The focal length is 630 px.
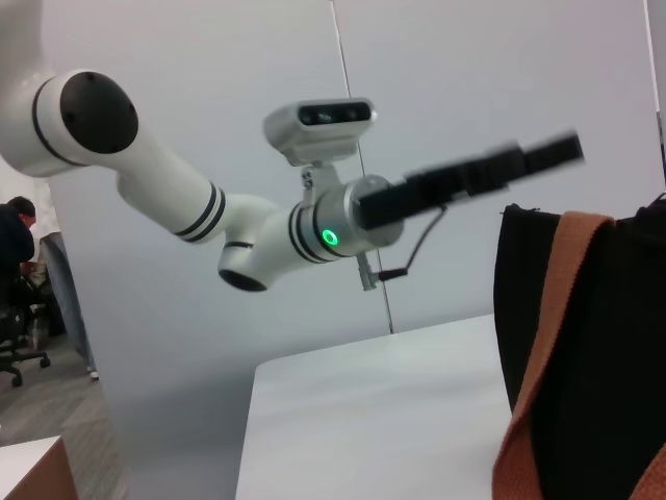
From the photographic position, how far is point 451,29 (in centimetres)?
82.1

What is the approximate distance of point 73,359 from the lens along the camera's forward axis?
4.481 meters

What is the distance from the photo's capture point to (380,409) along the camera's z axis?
1.987ft

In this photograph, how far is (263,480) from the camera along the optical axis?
1.664 feet

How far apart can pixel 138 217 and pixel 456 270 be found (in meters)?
0.428

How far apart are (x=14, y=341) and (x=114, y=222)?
441.2 centimetres

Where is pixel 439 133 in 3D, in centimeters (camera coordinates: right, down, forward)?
(13.2, -15.6, 83.9)

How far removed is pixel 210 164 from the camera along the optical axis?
81.6cm

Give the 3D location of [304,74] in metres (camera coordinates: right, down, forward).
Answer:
(-0.046, -0.227, 0.812)

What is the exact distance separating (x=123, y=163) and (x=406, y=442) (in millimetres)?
318

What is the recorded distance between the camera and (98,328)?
2.712 ft

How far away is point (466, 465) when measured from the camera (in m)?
0.477

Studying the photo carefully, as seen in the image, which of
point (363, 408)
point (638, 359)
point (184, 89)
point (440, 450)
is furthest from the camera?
point (184, 89)

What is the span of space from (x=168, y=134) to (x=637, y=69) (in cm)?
62.6

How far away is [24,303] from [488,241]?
4.694m

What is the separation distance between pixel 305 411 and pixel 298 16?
48.9cm

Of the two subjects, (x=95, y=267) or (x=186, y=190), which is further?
(x=95, y=267)

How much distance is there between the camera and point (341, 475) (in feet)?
1.619

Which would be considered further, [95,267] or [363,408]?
[95,267]

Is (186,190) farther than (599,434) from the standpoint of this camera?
Yes

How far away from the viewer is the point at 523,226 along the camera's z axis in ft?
1.104

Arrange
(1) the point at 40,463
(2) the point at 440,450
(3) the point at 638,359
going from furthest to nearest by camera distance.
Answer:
1. (1) the point at 40,463
2. (2) the point at 440,450
3. (3) the point at 638,359

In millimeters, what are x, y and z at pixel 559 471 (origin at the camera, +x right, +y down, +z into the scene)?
(111, 112, 324)
